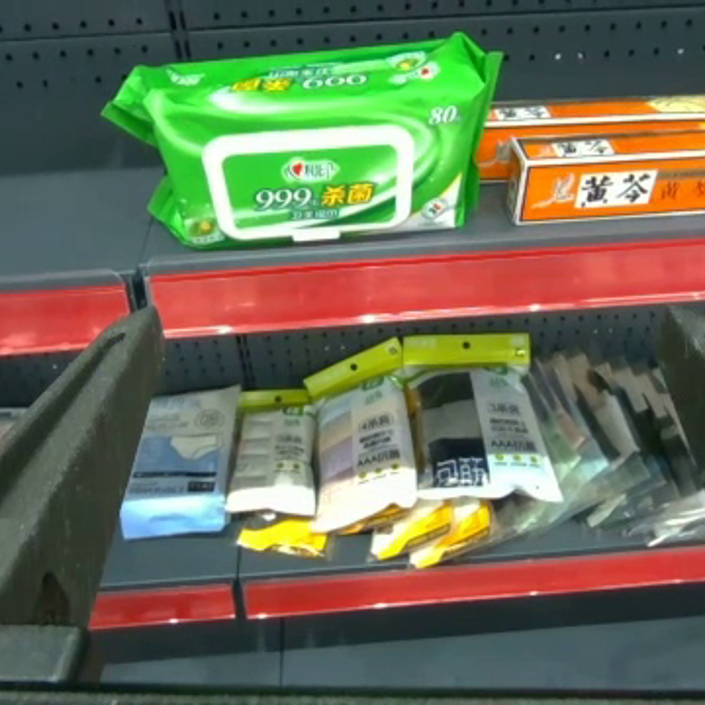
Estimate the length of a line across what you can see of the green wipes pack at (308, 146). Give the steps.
Actual size ≈ 10.4 cm
Edge pixels: (299, 56), (318, 239)
Apparent size = √((318 - 299)² + (239 - 56)²) = 184 px
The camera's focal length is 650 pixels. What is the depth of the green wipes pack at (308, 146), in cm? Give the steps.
Distance = focal length · actual size / apparent size = 650 · 10.4 / 184 = 36.7 cm
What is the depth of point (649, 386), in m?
0.821
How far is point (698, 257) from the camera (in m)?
0.416
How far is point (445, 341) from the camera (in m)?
0.802
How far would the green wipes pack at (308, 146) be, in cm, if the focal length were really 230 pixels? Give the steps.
Distance = focal length · actual size / apparent size = 230 · 10.4 / 184 = 13.0 cm
